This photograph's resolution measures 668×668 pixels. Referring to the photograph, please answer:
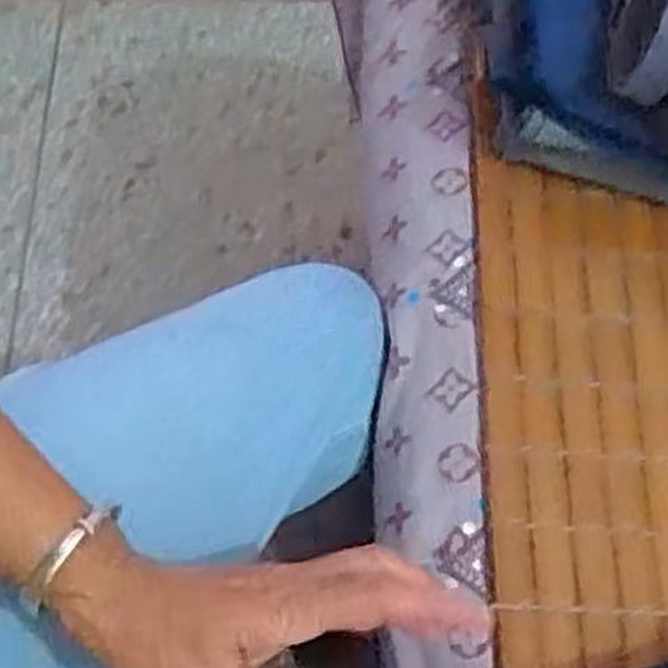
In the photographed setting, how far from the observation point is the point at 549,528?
51.2 centimetres

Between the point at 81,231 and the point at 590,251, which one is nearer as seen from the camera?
the point at 590,251

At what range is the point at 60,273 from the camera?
1.12 m

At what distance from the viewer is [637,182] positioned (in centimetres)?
59.1

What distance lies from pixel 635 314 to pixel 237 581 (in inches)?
12.02

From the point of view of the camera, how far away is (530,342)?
559 millimetres

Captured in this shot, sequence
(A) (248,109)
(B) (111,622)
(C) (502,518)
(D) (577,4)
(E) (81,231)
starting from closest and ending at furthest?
1. (B) (111,622)
2. (C) (502,518)
3. (D) (577,4)
4. (E) (81,231)
5. (A) (248,109)

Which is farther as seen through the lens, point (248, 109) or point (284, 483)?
point (248, 109)

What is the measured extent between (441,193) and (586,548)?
225mm

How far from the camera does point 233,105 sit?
49.77 inches

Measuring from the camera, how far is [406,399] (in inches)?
21.51

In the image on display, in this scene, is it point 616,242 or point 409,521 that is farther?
point 616,242

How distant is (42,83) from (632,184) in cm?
89.3

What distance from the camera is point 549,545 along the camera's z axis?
50.8 centimetres

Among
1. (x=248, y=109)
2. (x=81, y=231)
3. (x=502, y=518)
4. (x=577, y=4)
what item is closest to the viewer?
(x=502, y=518)

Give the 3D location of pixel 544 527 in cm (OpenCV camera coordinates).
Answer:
(10.9, 10.1, 51.2)

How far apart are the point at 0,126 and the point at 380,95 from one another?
2.411ft

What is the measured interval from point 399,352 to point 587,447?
4.53 inches

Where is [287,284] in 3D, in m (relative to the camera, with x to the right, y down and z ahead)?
(-0.027, -0.028, 0.556)

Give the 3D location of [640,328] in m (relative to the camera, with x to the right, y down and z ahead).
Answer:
(0.178, -0.003, 0.571)

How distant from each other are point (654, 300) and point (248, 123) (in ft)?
2.54

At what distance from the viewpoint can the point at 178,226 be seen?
114.5cm

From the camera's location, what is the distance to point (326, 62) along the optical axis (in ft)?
4.22
